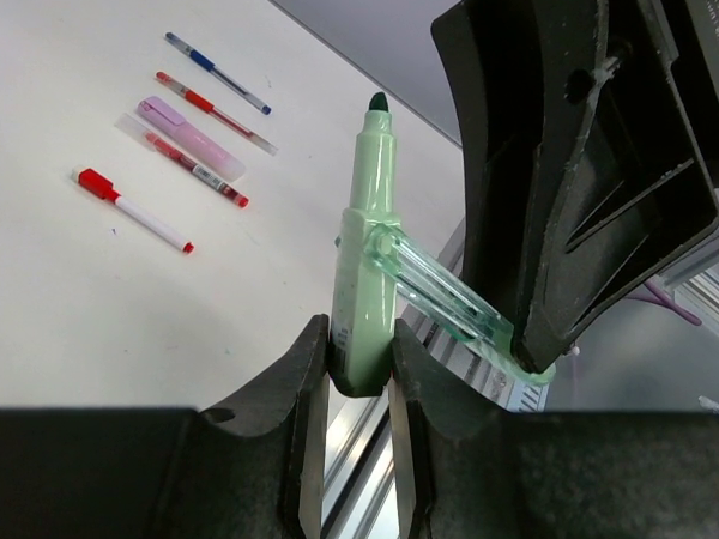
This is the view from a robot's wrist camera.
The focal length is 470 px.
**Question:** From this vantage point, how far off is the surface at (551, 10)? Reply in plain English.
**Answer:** Measured from the camera, the surface at (551, 10) is 129 mm away.

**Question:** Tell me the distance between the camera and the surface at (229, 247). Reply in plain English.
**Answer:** Relative to the camera, the surface at (229, 247) sits at a depth of 414 mm.

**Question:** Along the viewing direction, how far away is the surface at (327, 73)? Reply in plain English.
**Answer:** The estimated depth of the surface at (327, 73) from the camera is 664 mm.

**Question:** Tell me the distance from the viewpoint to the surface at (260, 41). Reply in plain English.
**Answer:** The estimated depth of the surface at (260, 41) from the camera is 635 mm.

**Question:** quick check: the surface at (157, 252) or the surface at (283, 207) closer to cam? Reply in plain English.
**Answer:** Of the surface at (157, 252) and the surface at (283, 207), the shallower in depth is the surface at (157, 252).

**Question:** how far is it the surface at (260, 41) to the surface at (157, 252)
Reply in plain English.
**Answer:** Measured point to point, the surface at (260, 41) and the surface at (157, 252) are 392 mm apart.

